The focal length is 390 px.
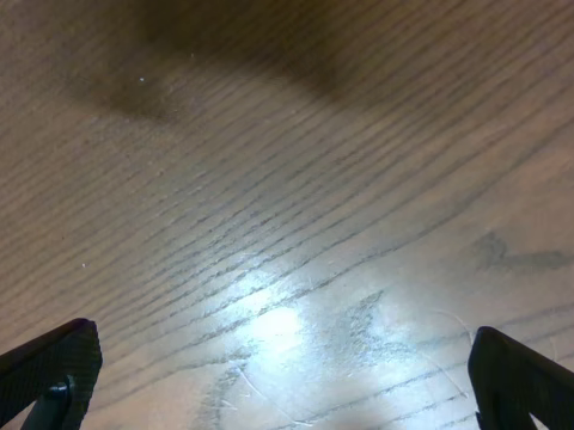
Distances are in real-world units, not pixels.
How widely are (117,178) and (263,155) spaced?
2.50 inches

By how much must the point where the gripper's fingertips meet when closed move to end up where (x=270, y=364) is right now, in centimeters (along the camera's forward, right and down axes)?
(10.0, -0.6, 4.1)

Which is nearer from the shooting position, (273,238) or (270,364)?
(273,238)

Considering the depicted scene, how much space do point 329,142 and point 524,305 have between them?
0.123m

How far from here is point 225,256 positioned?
6.94 inches

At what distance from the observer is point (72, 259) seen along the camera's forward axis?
176mm

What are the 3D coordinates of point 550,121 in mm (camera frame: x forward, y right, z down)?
(160, 108, -39)

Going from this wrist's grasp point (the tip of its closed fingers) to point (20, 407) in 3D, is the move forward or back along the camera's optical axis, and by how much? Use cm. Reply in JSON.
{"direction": "back", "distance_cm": 2.6}

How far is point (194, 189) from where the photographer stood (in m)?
0.167

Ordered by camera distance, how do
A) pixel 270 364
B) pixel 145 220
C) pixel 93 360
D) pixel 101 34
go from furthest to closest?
pixel 270 364, pixel 145 220, pixel 101 34, pixel 93 360

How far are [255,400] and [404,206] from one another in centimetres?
12.5

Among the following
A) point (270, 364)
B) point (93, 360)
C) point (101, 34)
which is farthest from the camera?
point (270, 364)

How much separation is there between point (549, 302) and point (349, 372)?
10.1 centimetres

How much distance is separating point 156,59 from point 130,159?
0.139 feet

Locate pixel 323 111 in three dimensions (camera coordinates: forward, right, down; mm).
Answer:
(158, 15, -42)

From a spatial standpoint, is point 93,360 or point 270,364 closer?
point 93,360

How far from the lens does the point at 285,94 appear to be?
0.156 m

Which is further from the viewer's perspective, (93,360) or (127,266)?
(127,266)

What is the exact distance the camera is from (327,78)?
0.154 metres

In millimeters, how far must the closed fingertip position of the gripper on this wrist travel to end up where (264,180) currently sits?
87

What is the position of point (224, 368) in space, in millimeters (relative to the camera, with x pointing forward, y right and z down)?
(195, -32, 78)

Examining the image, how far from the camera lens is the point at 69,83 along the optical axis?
15.3cm

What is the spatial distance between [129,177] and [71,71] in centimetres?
4.7

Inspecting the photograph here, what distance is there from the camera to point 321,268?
0.179 m

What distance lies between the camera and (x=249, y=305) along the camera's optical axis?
0.184 m

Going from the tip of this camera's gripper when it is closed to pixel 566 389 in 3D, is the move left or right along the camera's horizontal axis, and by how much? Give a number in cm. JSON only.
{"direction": "right", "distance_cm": 4.9}

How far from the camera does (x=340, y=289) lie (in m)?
0.182
